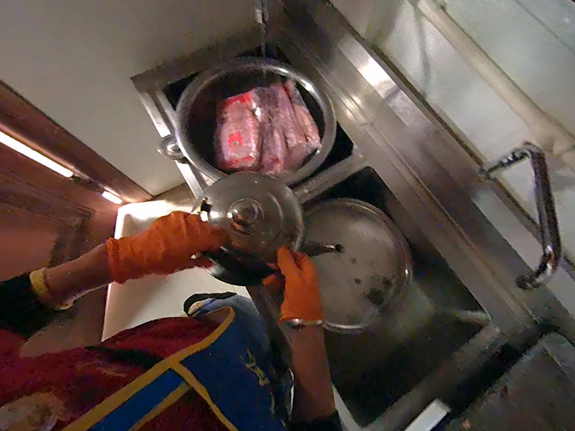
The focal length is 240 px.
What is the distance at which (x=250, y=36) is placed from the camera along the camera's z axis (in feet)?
2.384

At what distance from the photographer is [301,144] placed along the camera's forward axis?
72.6cm

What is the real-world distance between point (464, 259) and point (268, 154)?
0.637 meters

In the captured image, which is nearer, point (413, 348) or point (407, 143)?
point (413, 348)

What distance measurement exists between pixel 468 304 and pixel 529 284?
36.0 cm

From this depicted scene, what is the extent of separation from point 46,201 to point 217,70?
0.895 meters

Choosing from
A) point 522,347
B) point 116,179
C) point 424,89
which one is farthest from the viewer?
point 116,179

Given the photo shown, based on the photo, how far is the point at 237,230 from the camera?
0.435 meters

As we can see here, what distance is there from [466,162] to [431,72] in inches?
10.06

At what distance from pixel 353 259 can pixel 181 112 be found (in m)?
0.710

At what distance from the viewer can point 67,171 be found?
97.5 centimetres

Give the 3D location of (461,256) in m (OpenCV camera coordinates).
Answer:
(0.496, 0.118, 0.688)

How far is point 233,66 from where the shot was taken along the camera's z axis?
0.752 metres

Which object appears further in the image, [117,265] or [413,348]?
[413,348]

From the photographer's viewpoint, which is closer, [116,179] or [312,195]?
[312,195]

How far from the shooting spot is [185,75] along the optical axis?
0.804 meters

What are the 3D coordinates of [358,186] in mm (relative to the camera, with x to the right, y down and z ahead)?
(222, -90, 750)

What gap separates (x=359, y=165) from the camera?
70.1 cm

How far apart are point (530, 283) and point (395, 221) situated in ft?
1.444

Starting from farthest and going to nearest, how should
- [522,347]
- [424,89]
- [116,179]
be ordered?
1. [116,179]
2. [424,89]
3. [522,347]

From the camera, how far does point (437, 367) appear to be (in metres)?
0.567

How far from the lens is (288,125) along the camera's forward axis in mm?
760

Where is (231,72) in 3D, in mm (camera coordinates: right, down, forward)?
(-176, -450, 758)
